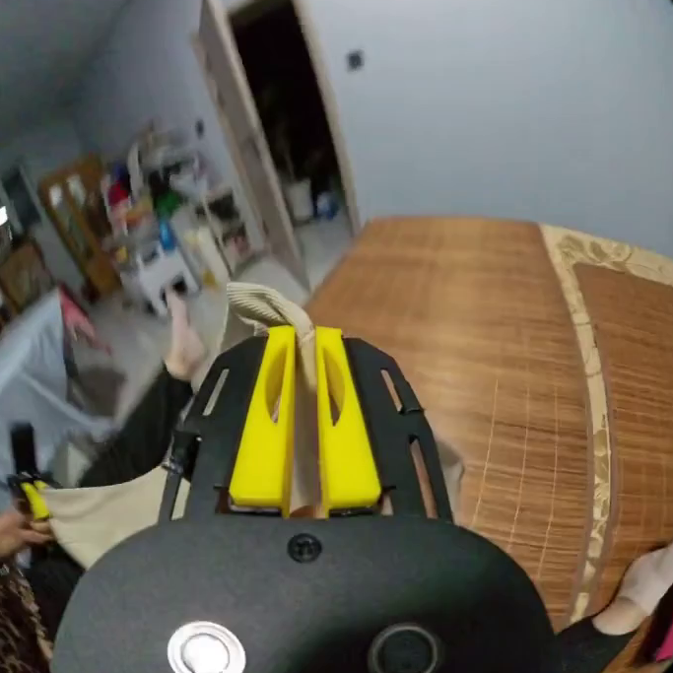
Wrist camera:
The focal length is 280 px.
| the surface at (438, 197) depth beyond the surface at (448, 365) | 4 ft |
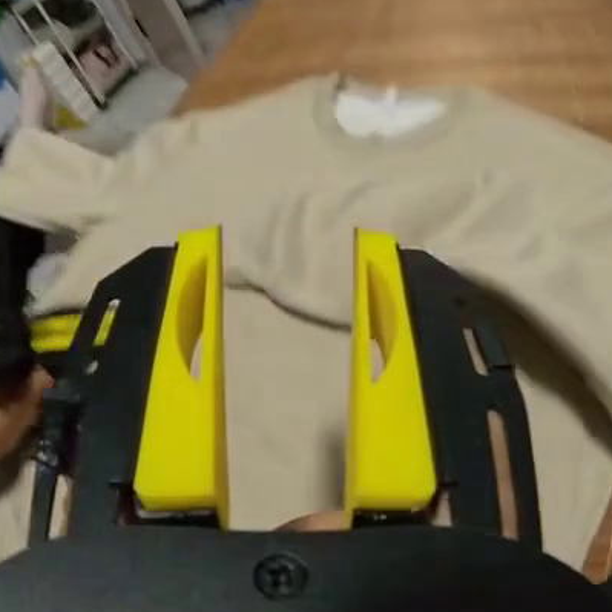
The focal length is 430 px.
| the surface at (313, 329) depth beyond the surface at (146, 592) | 1 ft |
